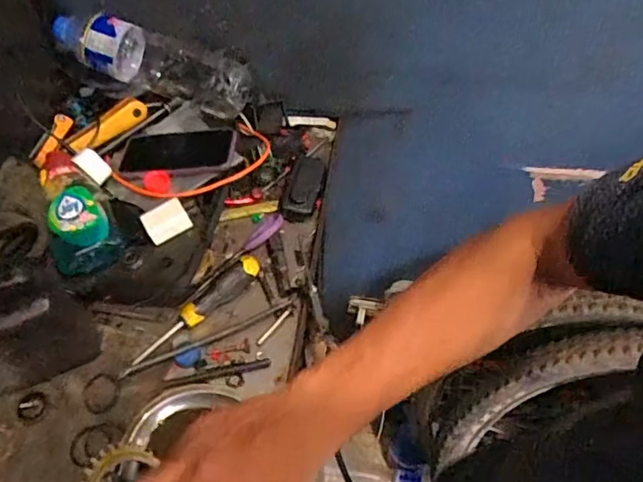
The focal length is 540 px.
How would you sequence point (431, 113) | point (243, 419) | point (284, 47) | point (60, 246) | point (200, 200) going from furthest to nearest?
1. point (431, 113)
2. point (284, 47)
3. point (200, 200)
4. point (60, 246)
5. point (243, 419)

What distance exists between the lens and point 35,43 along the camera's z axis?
0.72 m

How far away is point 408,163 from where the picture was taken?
0.95 metres

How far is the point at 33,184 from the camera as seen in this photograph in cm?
63.7

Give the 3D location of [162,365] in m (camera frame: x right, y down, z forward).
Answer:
(-0.180, 0.140, 0.604)

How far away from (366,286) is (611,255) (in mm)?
887

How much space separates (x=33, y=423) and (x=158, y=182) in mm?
302

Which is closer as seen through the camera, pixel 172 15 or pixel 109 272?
pixel 109 272

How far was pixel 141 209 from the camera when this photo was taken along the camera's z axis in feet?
2.18

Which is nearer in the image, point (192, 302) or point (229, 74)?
point (192, 302)

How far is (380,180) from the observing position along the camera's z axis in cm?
99.2

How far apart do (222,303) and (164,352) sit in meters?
0.09

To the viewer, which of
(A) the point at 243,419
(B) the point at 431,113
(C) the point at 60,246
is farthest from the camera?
(B) the point at 431,113

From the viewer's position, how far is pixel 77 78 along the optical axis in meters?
0.76

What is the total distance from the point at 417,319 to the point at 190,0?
1.794 feet

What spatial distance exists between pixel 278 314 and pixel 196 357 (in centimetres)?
10.6

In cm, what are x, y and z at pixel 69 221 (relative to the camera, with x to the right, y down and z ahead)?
(-28.1, -2.2, 59.8)

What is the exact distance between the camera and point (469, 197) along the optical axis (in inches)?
39.27

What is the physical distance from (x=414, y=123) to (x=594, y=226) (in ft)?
1.77

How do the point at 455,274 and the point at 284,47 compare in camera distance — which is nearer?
the point at 455,274

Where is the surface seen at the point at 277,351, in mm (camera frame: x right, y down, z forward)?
(-50, 127, 616)

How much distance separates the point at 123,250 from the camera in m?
0.62

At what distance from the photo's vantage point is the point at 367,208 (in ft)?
3.48
